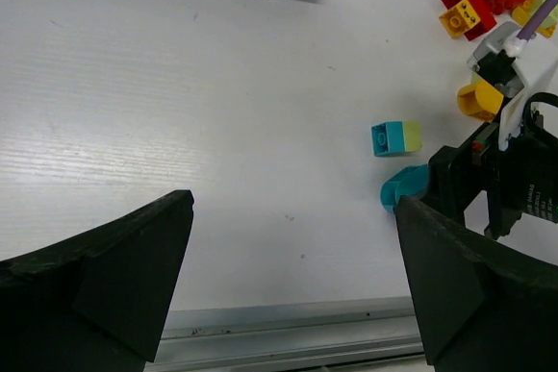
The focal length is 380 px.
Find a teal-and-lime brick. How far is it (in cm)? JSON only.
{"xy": [398, 136], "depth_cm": 37.9}
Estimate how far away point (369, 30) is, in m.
0.416
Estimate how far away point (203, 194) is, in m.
0.345
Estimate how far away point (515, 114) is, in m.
0.258
